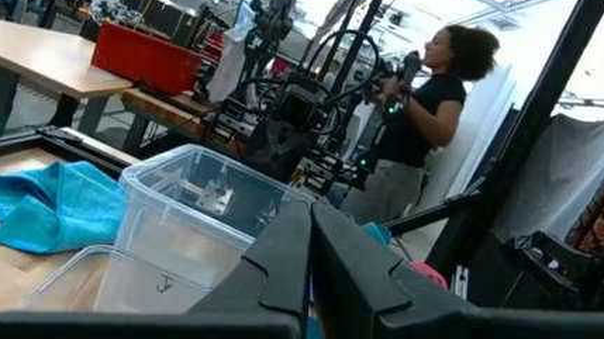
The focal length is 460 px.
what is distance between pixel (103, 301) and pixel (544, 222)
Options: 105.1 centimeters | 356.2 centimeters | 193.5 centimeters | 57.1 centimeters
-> 356.2 centimeters
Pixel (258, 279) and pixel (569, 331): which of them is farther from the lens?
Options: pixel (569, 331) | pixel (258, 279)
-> pixel (258, 279)
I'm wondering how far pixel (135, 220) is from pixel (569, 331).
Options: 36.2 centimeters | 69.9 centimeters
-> 36.2 centimeters
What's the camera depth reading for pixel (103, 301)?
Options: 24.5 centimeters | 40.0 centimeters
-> 40.0 centimeters
